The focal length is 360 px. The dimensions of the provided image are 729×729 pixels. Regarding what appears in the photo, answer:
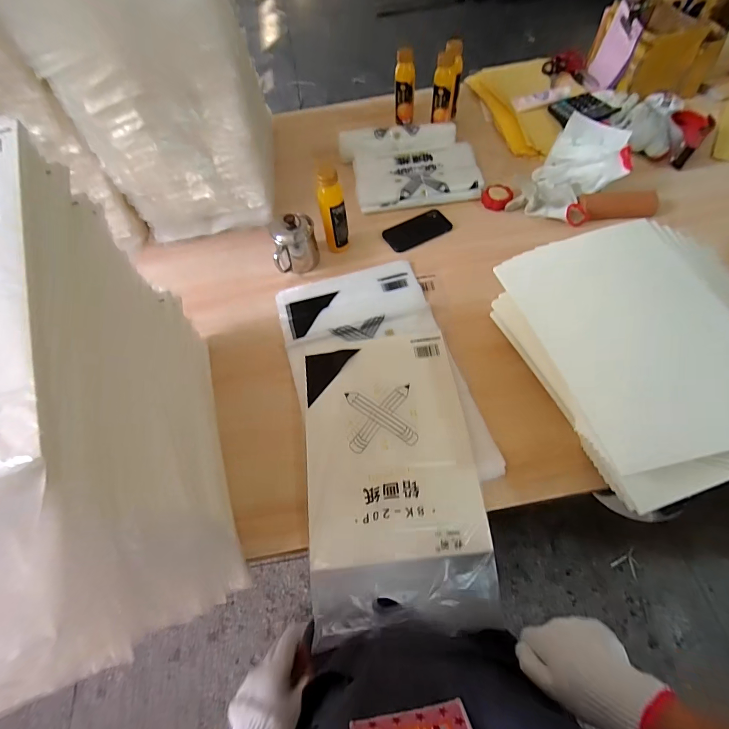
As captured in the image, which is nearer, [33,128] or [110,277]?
[110,277]

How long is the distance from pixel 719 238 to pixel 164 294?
107.9 cm

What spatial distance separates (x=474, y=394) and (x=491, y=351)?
8.6cm

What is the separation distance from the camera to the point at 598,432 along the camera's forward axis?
1.464ft

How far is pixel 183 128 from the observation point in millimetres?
639

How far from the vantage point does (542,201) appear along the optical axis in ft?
2.536

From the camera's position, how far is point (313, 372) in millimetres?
646

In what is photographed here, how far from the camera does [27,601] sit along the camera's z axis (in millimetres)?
168

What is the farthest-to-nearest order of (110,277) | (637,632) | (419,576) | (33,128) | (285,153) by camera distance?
(637,632) → (285,153) → (33,128) → (419,576) → (110,277)

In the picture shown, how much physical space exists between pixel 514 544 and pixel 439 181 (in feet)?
3.701

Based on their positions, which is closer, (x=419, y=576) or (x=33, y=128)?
(x=419, y=576)

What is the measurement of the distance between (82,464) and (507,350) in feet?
1.974

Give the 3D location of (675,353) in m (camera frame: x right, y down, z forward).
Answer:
(0.439, -0.015, 0.513)

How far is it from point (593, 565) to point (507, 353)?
951mm

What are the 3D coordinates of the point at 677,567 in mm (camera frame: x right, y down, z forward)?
(1002, 648, 1163)

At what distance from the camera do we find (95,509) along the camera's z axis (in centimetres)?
24.0

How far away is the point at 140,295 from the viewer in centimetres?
48.4

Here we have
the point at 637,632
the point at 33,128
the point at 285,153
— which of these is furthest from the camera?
the point at 637,632

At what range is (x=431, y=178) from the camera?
0.823m

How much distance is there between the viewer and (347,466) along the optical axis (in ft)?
1.826

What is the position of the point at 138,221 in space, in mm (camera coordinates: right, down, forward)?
(-496, -314, 799)

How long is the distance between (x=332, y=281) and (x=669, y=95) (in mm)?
975

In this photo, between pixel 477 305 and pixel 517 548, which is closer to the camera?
pixel 477 305
